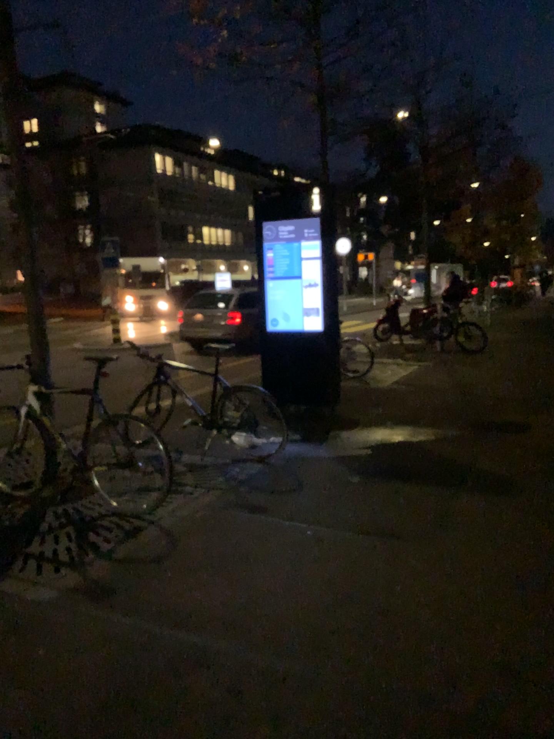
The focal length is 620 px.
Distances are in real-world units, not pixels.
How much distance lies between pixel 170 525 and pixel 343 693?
1.82m

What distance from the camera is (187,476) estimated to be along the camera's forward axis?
4.80m

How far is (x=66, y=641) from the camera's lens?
2.59 m

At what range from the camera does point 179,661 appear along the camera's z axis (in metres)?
2.45

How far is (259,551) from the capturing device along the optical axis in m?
3.44

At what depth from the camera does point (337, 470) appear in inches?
191

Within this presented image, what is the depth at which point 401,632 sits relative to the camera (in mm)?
2637

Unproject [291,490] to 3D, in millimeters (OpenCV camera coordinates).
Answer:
(111, 921, 4406)

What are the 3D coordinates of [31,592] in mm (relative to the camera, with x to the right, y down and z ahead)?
(-1187, 1120, 3010)

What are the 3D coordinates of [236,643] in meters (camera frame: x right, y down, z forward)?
(-0.16, 1.17, 2.57)

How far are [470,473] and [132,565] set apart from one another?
2.68 metres

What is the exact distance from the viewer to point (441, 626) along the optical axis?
2.68 metres

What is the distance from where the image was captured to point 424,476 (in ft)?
15.4

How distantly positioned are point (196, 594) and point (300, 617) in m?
0.54

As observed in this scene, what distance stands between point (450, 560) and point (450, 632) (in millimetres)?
702

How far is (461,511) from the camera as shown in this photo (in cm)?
399
